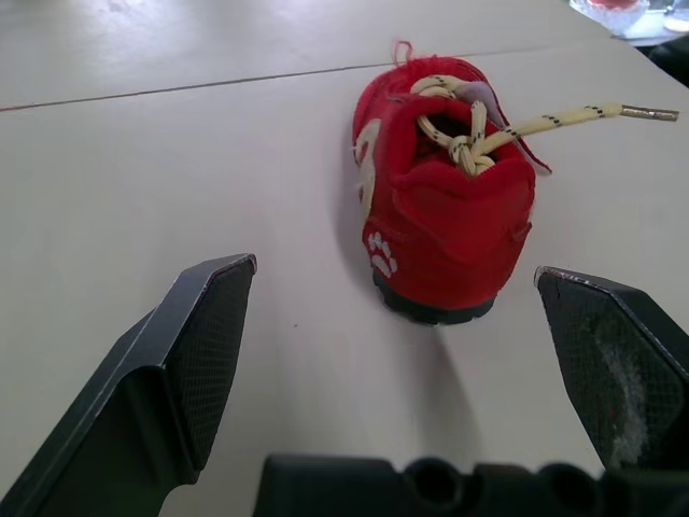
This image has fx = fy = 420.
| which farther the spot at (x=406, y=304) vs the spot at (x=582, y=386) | spot at (x=406, y=304) |
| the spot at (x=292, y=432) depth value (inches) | 4.5 |
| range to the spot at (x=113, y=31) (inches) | 11.1 |
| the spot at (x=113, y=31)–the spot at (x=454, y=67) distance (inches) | 9.4 |
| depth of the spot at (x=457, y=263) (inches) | 4.9 |
